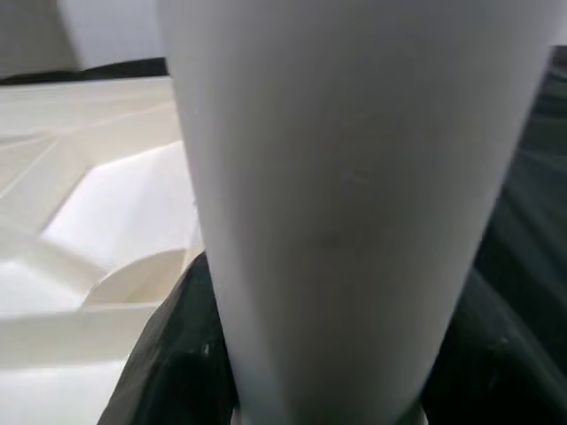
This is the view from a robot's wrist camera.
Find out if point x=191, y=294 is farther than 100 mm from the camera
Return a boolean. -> False
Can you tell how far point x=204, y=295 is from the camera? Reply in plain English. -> Point x=204, y=295 lies at roughly 6.3 cm from the camera.
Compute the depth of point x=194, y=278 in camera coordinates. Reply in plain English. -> The depth of point x=194, y=278 is 6.6 cm.
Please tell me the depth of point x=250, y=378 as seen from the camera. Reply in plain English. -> From the lens, point x=250, y=378 is about 6.0 cm away.
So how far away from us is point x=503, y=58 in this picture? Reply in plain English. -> Measured from the camera, point x=503, y=58 is 4.4 cm away.
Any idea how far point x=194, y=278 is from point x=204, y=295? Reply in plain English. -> Taking depth into account, point x=194, y=278 and point x=204, y=295 are 0.5 cm apart.
